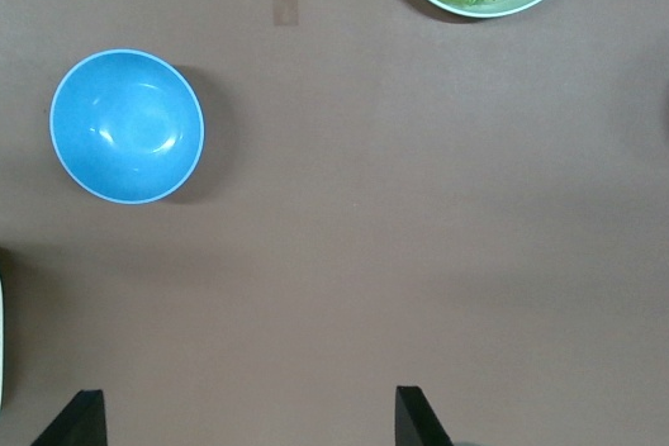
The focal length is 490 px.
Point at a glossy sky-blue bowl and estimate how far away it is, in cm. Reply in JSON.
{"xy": [126, 118], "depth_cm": 47.7}
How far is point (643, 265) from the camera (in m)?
0.523
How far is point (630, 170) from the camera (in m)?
0.500
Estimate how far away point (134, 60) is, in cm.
43.1
